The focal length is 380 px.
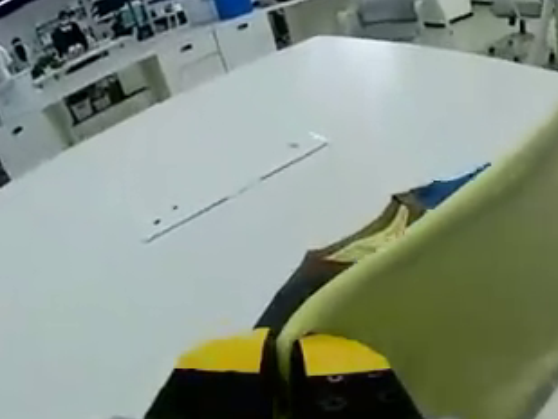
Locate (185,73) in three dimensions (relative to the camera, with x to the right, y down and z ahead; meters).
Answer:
(-0.596, -0.853, 2.250)

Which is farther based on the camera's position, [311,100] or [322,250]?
[311,100]

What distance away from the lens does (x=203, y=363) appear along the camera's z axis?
0.094 m

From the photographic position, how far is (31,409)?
285 mm

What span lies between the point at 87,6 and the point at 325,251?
643.4 cm

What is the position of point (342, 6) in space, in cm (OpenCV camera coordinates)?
(55.1, -173.2, 291.5)

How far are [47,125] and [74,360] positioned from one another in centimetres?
205.7

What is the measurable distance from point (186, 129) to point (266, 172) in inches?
11.91

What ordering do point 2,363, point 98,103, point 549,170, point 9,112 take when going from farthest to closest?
point 98,103, point 9,112, point 2,363, point 549,170

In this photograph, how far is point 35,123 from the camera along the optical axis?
6.104ft

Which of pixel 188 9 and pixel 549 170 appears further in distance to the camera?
pixel 188 9

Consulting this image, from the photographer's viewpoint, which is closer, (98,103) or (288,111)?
(288,111)

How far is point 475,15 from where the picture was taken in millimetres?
3870

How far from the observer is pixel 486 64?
654mm

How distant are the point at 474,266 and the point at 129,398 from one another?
296 mm

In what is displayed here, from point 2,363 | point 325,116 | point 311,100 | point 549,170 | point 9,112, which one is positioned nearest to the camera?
point 549,170

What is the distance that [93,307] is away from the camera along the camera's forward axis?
394mm

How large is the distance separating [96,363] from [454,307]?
0.336 meters

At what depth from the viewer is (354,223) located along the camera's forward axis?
1.320 feet

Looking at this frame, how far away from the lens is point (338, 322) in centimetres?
11.5

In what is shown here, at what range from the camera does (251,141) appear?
2.067ft

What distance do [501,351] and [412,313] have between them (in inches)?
2.39

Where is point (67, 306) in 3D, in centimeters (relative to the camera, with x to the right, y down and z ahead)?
(-25.5, 12.3, 40.4)
